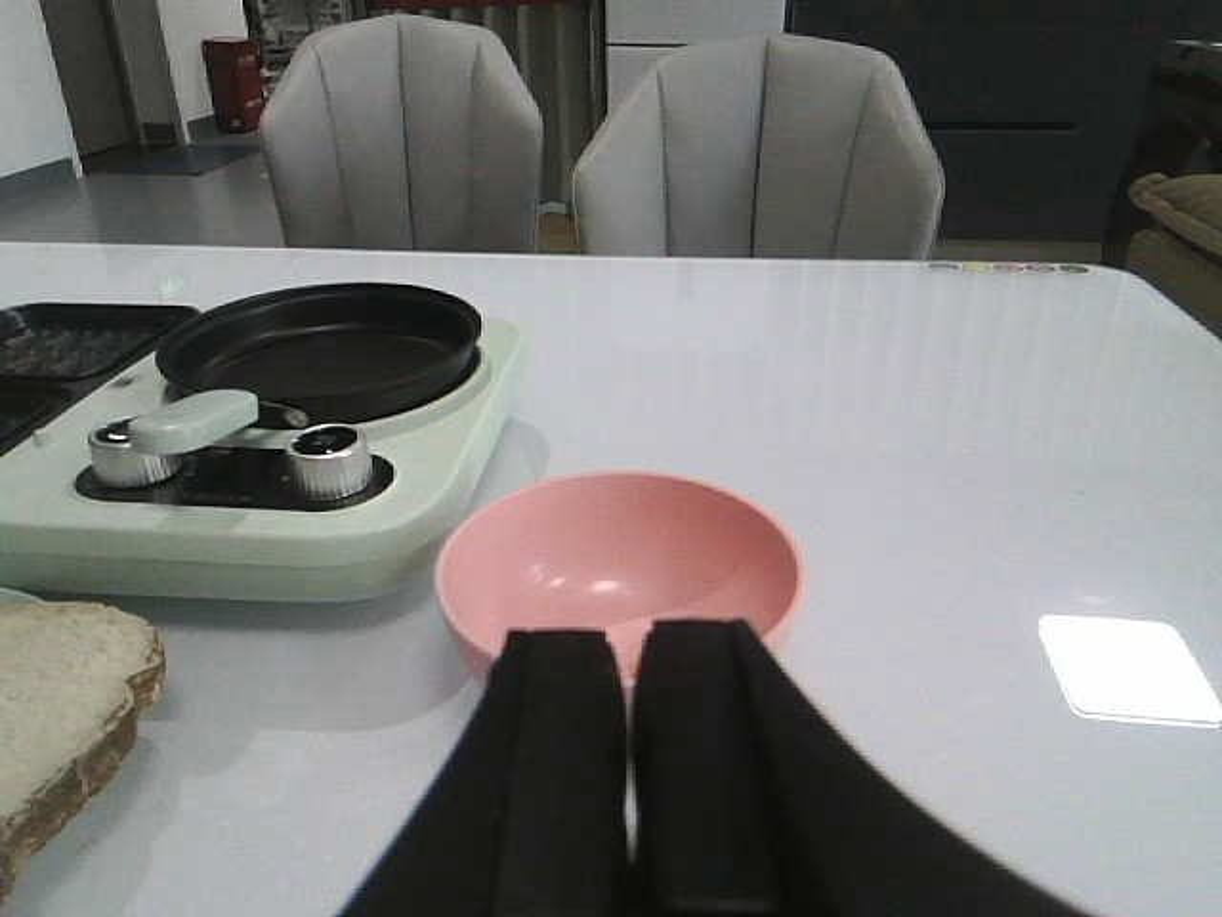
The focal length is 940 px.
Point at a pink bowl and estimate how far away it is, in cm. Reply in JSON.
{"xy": [613, 553], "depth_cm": 39.6}
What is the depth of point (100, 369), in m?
0.501
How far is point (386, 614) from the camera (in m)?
0.408
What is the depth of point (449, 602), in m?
0.325
